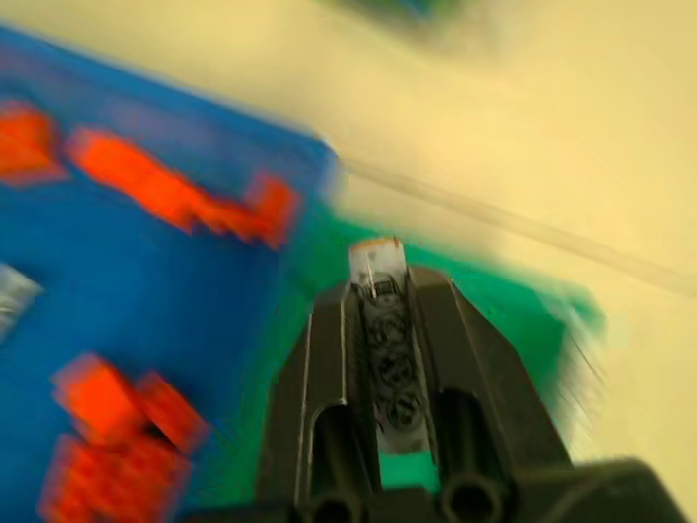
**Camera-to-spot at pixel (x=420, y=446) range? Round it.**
About 9 cm.

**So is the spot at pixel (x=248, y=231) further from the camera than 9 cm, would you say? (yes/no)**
Yes.

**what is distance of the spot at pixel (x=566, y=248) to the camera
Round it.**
About 28 cm.

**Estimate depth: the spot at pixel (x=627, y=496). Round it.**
About 5 cm.

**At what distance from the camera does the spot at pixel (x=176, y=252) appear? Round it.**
About 22 cm.

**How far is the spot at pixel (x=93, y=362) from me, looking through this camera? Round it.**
About 20 cm.

